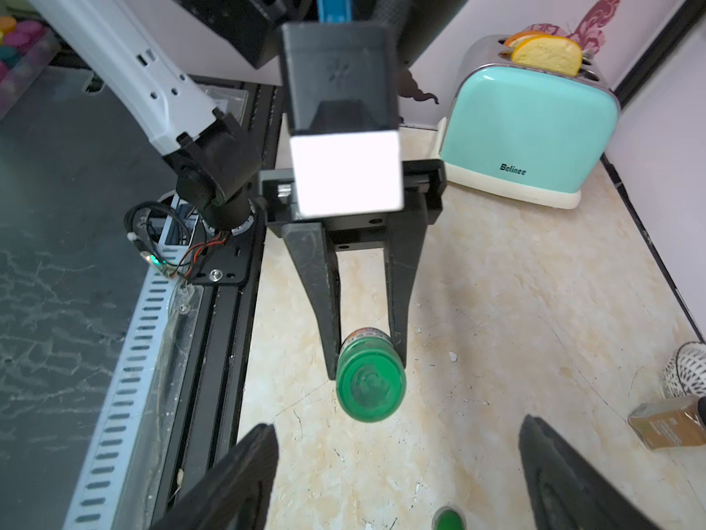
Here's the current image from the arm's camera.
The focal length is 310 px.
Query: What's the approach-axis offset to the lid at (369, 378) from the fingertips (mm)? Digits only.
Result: 43
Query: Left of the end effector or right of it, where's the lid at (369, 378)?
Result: left
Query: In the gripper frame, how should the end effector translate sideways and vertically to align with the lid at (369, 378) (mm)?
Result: 14 left, 21 down
